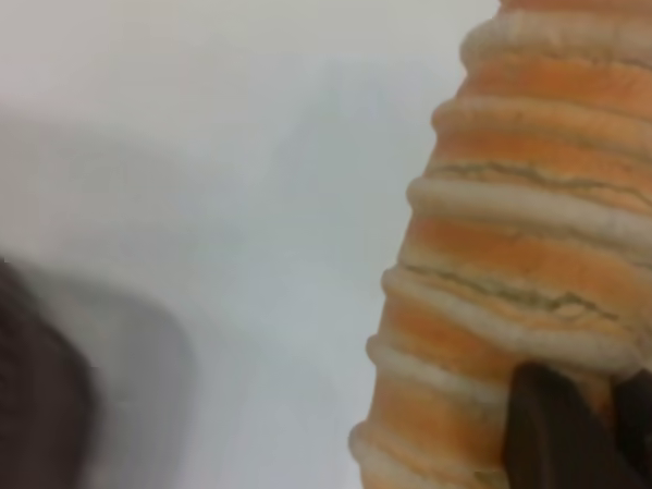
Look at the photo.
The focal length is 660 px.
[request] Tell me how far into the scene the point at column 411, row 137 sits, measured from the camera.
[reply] 0.283 metres
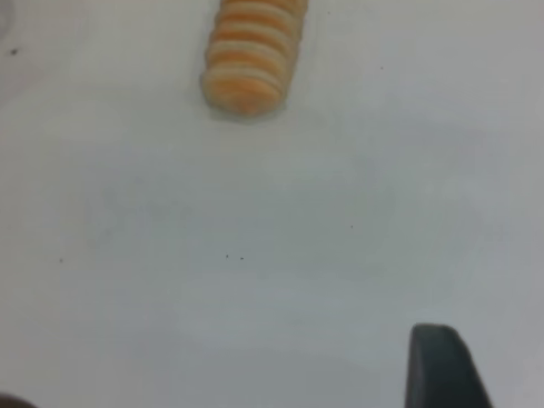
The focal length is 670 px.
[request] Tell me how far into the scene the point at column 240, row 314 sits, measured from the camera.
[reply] 0.430 metres
